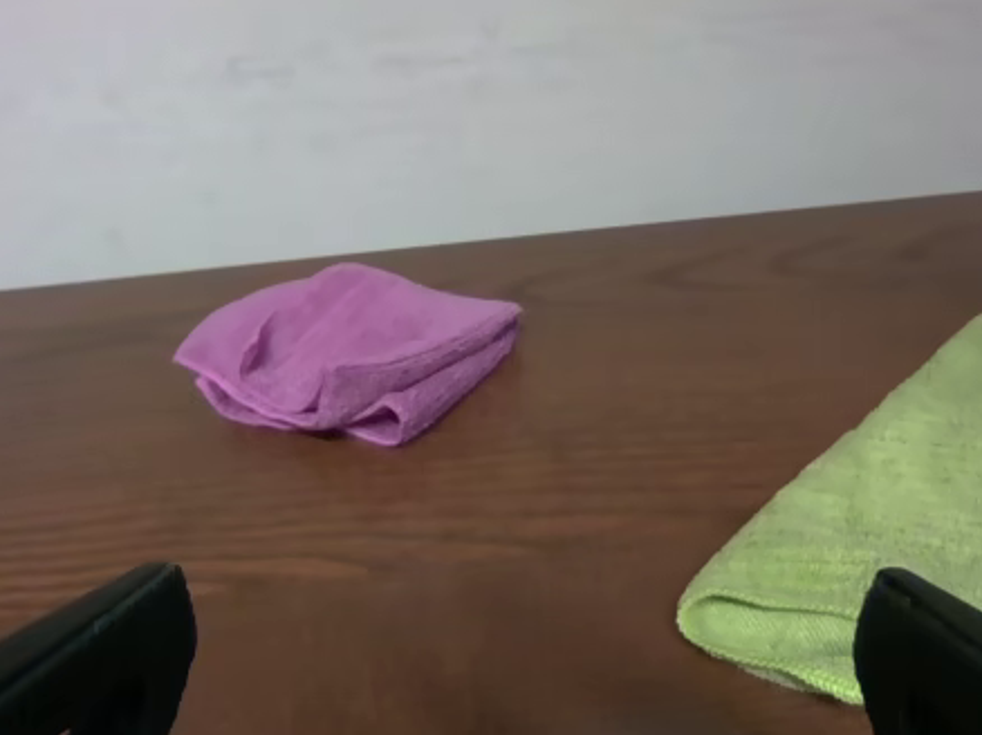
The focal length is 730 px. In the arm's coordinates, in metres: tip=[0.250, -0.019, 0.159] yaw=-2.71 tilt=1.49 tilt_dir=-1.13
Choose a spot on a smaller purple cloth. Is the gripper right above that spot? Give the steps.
Smaller purple cloth: pixel (400, 364)
Going straight down, the gripper lands: below the image
Error right in the image ≈ -0.071 m
Error up in the image ≈ 0.273 m
Image right, in the arm's axes = (cos(yaw), sin(yaw)) = (cos(-2.71), sin(-2.71)) = (-0.908, -0.418)
Image up, in the arm's axes = (-sin(yaw), cos(yaw)) = (0.418, -0.908)
Move = error right * image right + error up * image up = -0.071 * (-0.908, -0.418) + 0.273 * (0.418, -0.908) = (0.179, -0.218) m
Target = tip + move = (0.250, -0.019) + (0.179, -0.218) = (0.429, -0.237) m
Distance to move = sqrt(0.179^2 + (-0.218)^2) = 0.282 m
Lined up (within 0.02 m)? 0.282 >= 0.02, so no
